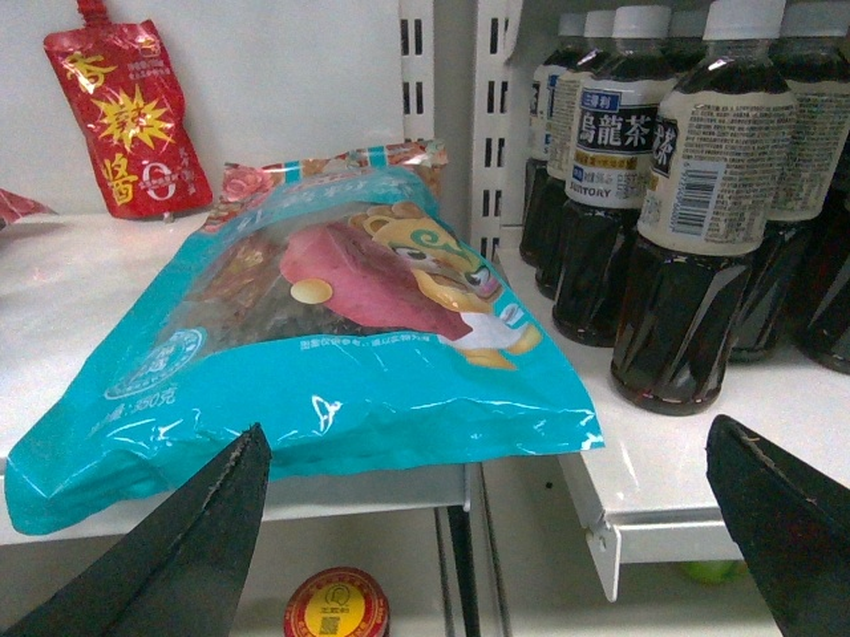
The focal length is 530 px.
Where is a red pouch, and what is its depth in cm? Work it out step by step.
Pixel: (124, 121)
Edges: (80, 128), (179, 88)
Apparent size = √((179 − 80)² + (128 − 88)²) = 107 px
Actual size ≈ 9.0 cm
Depth = focal length × actual size ÷ apparent size = 530 × 9.0 ÷ 107 = 44.6 cm
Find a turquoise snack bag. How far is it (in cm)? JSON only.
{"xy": [304, 360], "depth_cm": 20.1}
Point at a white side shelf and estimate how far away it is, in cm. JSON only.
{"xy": [79, 266], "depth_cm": 39.3}
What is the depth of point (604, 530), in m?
0.251
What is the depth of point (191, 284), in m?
0.303
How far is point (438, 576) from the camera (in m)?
0.469
